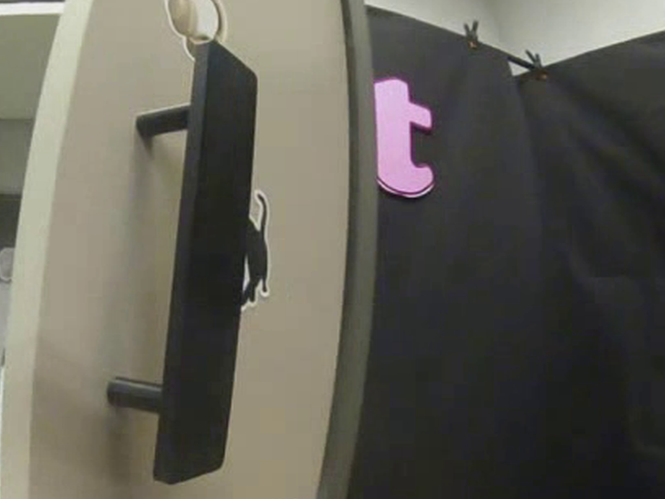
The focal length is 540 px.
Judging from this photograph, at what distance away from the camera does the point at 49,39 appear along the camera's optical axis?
399 mm

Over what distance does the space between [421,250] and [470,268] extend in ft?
0.42

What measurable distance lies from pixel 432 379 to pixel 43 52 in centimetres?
87.9

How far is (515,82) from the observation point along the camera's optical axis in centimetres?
132.5

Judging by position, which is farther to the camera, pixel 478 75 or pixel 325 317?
pixel 478 75

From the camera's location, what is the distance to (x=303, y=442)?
311 millimetres

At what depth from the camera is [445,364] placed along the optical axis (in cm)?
99.4

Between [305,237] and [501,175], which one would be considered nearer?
[305,237]

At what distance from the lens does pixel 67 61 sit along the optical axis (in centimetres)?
15.5

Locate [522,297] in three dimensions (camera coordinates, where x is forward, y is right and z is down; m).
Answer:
(1.113, 0.431, 0.097)

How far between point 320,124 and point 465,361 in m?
0.79

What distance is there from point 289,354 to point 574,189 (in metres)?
1.11

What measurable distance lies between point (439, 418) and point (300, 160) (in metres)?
0.81

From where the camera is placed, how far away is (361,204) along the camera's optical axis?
388 mm

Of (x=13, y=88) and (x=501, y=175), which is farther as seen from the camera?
(x=501, y=175)

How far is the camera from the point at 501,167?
1.18 m

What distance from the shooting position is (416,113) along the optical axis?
3.597ft

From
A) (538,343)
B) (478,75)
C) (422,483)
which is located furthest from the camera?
(478,75)

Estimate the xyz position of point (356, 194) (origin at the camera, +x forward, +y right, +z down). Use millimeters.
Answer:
(390, 19, -46)

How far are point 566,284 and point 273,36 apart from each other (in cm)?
102.3

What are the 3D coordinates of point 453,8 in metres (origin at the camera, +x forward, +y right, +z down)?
(1.650, 0.505, -0.973)

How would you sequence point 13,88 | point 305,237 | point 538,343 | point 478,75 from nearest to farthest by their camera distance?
point 305,237, point 13,88, point 538,343, point 478,75

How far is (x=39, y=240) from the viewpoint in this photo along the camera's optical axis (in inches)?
5.41
